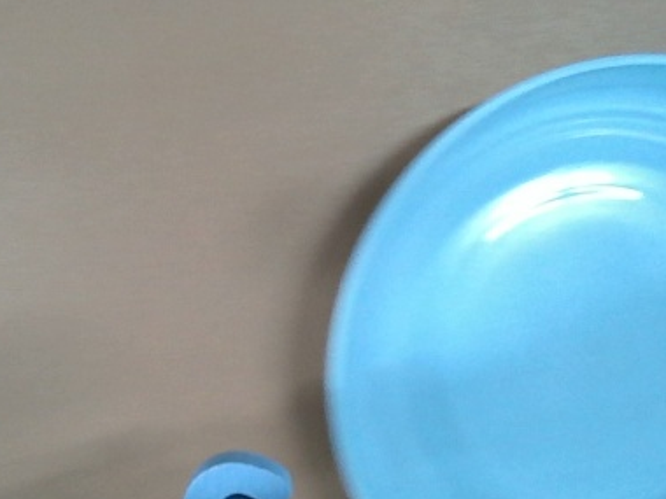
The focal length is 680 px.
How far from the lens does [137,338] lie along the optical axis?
226mm

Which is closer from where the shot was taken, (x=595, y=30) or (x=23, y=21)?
(x=23, y=21)

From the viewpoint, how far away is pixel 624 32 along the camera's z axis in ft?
0.82

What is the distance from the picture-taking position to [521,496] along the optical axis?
0.24m

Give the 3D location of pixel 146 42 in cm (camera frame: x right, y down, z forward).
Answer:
(-6.1, -6.7, 22.4)

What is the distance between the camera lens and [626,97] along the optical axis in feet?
0.77

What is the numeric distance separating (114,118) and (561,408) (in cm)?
18.5

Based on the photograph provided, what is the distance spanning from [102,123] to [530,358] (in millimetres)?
167

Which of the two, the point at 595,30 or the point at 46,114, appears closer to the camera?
the point at 46,114

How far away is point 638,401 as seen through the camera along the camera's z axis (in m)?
0.25

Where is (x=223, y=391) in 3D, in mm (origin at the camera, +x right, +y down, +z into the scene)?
(-38, 50, 232)

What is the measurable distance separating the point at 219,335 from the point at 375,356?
5.4 centimetres

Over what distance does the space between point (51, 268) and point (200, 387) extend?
6.5cm

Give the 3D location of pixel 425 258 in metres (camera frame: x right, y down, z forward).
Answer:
(0.030, 0.003, 0.233)

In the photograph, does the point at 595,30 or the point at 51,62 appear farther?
the point at 595,30

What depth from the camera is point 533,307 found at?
0.800 feet

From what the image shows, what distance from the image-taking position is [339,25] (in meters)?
0.23

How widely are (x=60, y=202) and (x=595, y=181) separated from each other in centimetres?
18.2

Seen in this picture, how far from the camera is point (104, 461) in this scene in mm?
225

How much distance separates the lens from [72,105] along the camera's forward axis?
221mm

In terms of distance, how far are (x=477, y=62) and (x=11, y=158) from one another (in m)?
0.16
